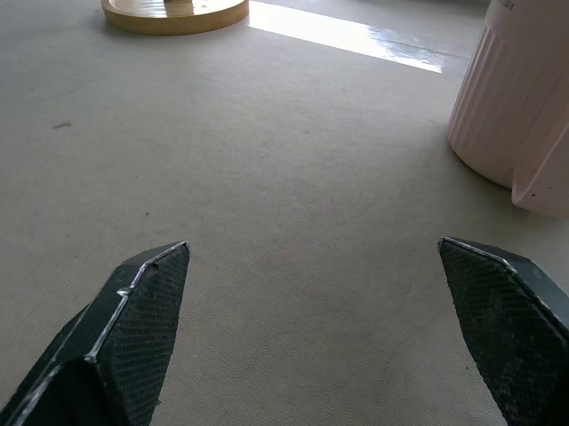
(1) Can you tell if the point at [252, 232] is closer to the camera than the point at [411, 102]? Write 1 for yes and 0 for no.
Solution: 1
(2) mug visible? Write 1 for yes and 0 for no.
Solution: 1
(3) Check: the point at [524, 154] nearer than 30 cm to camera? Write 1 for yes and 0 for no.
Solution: 1
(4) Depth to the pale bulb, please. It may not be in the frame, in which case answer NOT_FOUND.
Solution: NOT_FOUND
